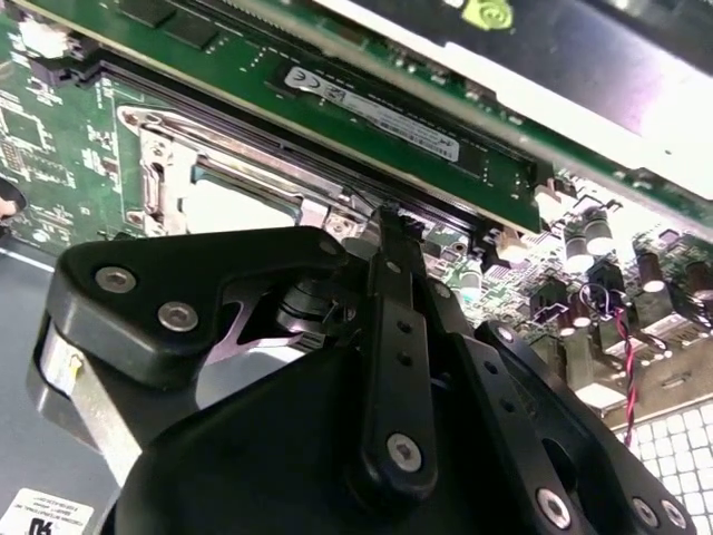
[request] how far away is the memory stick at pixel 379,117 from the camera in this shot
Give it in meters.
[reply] 0.112 meters
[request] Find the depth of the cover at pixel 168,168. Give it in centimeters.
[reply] 15.9 centimeters
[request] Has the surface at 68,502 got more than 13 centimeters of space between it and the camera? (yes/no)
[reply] yes
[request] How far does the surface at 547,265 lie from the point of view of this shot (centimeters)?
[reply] 16.3 centimeters
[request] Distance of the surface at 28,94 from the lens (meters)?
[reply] 0.156 meters
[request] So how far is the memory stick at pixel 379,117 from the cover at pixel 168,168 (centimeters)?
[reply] 8.7 centimeters
